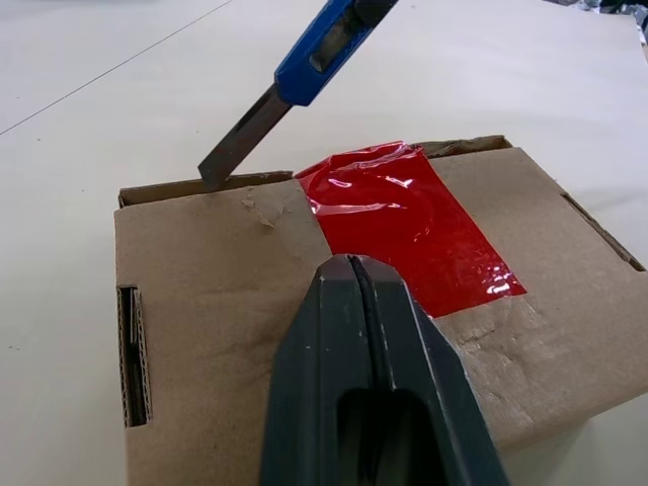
Point (212, 286) — depth?
Answer: 3.9 inches
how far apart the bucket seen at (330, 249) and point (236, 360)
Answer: not visible
what depth is point (207, 468) at
Answer: 2.8 inches
Please report the distance between the lens and the red tape seen at (406, 223).
Answer: 4.7 inches
How far from the camera would you say the blue cutter seen at (304, 73) is?
Answer: 4.4 inches
